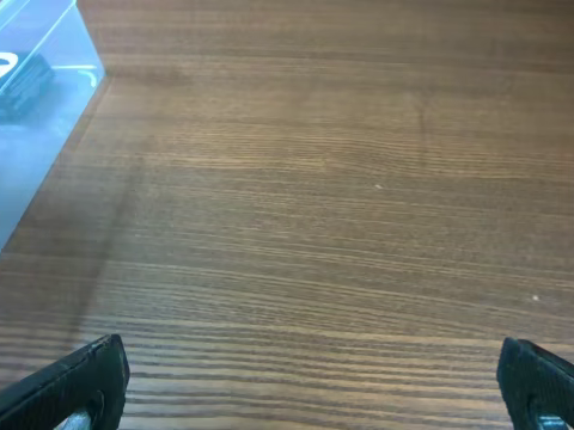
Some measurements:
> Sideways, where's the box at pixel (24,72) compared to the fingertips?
Centering the tool tip on the box at pixel (24,72) calls for a sideways translation of 20.0 cm left.
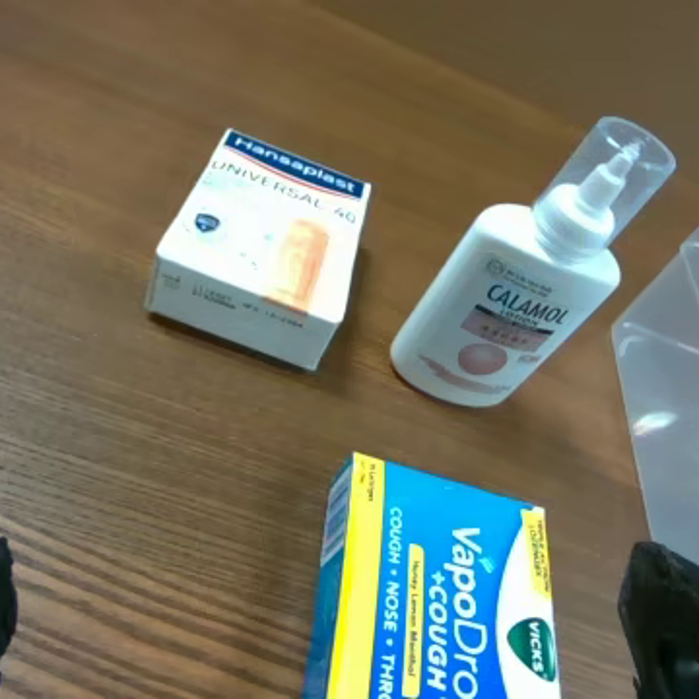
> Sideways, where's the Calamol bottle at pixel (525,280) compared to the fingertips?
Centering the tool tip on the Calamol bottle at pixel (525,280) calls for a sideways translation of 7.8 cm right.
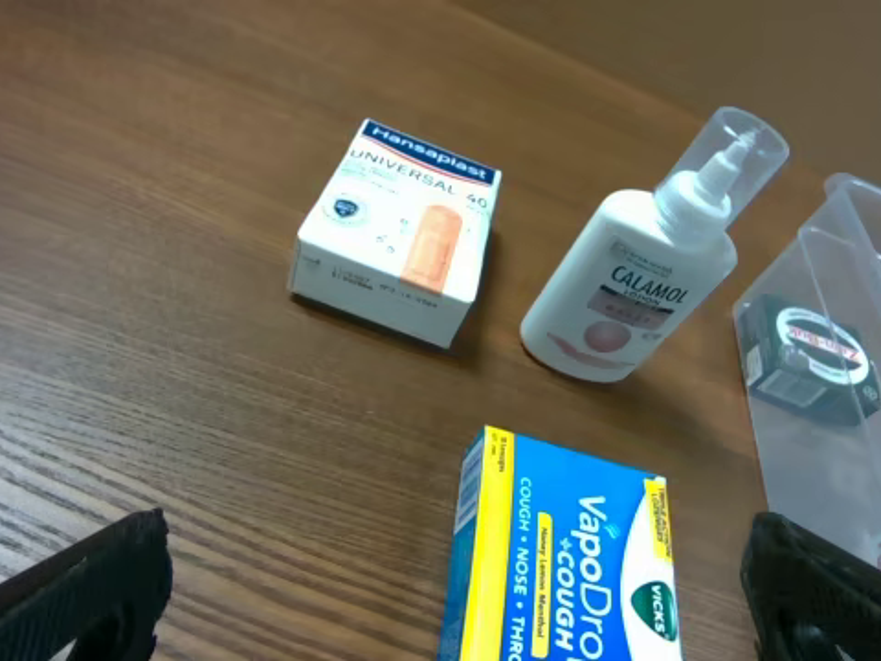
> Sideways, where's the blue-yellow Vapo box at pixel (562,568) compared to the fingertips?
Centering the tool tip on the blue-yellow Vapo box at pixel (562,568) calls for a sideways translation of 3.6 cm right.
